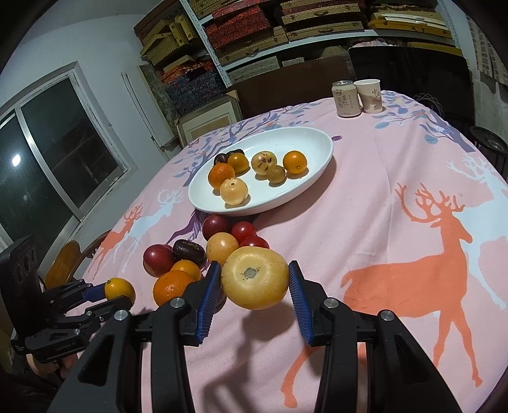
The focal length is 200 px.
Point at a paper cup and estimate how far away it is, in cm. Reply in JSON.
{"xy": [369, 88], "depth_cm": 33.1}
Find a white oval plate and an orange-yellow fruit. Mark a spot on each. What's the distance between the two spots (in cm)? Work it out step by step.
White oval plate: pixel (314, 144), depth ~ 31.9 cm
Orange-yellow fruit: pixel (221, 171), depth ~ 31.0 cm
Difference across the image ~ 17.0 cm
Depth difference = 31.9 - 31.0 = 0.9 cm
Total distance = sqrt(difference across the image**2 + depth difference**2) = sqrt(17.0**2 + 0.9**2) = 17.0 cm
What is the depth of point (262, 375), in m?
0.116
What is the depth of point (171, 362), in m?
0.045
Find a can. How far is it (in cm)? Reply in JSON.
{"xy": [344, 92], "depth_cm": 36.0}
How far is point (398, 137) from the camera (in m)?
0.262
